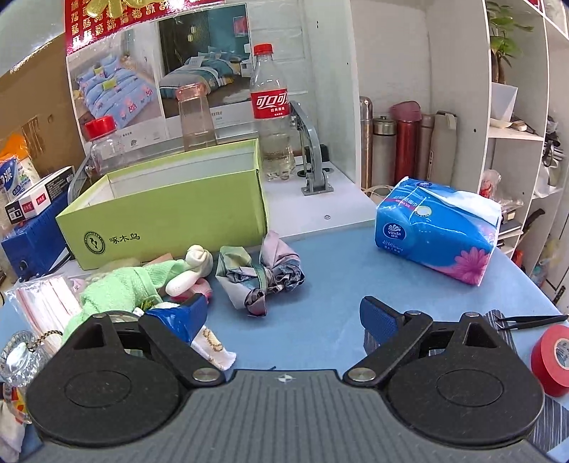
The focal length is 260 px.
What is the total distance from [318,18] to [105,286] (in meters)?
0.515

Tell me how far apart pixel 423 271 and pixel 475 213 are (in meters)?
0.085

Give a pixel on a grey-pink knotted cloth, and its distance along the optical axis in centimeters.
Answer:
(261,272), 24.7 centimeters

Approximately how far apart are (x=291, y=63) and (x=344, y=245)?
0.416m

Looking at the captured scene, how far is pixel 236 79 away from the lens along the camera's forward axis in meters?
0.473

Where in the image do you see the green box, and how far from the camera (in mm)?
(171, 217), 275 mm

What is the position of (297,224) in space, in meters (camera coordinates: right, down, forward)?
(0.015, -0.010, 0.338)

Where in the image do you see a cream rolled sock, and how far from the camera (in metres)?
(194, 269), 0.250 metres

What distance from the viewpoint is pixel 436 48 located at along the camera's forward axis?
0.461 metres

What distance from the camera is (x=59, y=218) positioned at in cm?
25.3

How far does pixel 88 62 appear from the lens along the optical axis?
13.90 inches

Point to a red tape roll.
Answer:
(551, 356)

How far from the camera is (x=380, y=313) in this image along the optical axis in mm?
104

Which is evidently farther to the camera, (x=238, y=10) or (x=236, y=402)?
(x=238, y=10)

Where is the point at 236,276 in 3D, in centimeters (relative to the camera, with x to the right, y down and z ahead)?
(-4.5, 3.9, 23.5)

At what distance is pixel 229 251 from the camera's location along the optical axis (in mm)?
256

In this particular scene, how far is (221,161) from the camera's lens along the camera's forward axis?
0.401m

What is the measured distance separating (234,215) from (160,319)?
0.672ft

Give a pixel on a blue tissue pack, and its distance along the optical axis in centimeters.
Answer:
(434, 232), 23.2 centimeters

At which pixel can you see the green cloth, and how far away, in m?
(125, 285), 0.193 m

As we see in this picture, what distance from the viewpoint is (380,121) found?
1.779 ft

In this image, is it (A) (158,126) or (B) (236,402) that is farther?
(A) (158,126)

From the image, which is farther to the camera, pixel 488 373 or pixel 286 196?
pixel 286 196
